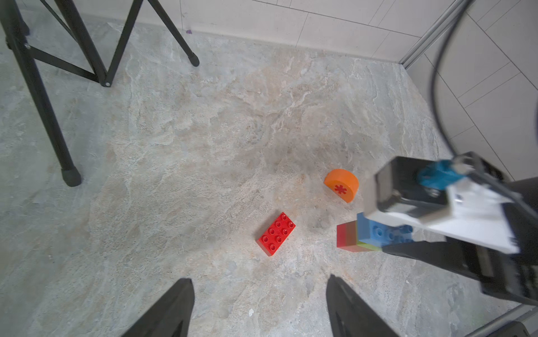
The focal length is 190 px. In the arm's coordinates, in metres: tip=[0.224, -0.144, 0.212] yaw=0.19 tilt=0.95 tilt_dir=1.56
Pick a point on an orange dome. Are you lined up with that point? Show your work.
Orange dome: pixel (341, 185)
Where the gripper would land, going straight down: (224, 279)
Gap right in the image ≈ 0.207 m
Gap up in the image ≈ 0.149 m
Image right, in the arm's axes = (cos(yaw), sin(yaw)) = (cos(0.19), sin(0.19)) = (0.982, 0.189)
Image up, in the arm's axes = (-sin(yaw), cos(yaw)) = (-0.189, 0.982)
Move = gap right × image right + gap up × image up = 0.207 × (0.982, 0.189) + 0.149 × (-0.189, 0.982) = (0.175, 0.185) m
Goal = tip + move = (0.224, -0.144) + (0.175, 0.185) = (0.399, 0.041) m
Length of the move = √(0.175² + 0.185²) = 0.255 m
Lined up (within 0.02 m)? 0.255 ≥ 0.02, so no
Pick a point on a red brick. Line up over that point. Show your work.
Red brick: pixel (276, 234)
Where the gripper would land, going straight down: (224, 279)
Gap right in the image ≈ 0.073 m
Gap up in the image ≈ 0.058 m
Image right, in the arm's axes = (cos(yaw), sin(yaw)) = (cos(0.19), sin(0.19)) = (0.982, 0.189)
Image up, in the arm's axes = (-sin(yaw), cos(yaw)) = (-0.189, 0.982)
Move = gap right × image right + gap up × image up = 0.073 × (0.982, 0.189) + 0.058 × (-0.189, 0.982) = (0.061, 0.071) m
Goal = tip + move = (0.224, -0.144) + (0.061, 0.071) = (0.285, -0.073) m
Length of the move = √(0.061² + 0.071²) = 0.094 m
Lined up before the move (within 0.02 m)? 0.094 ≥ 0.02, so no
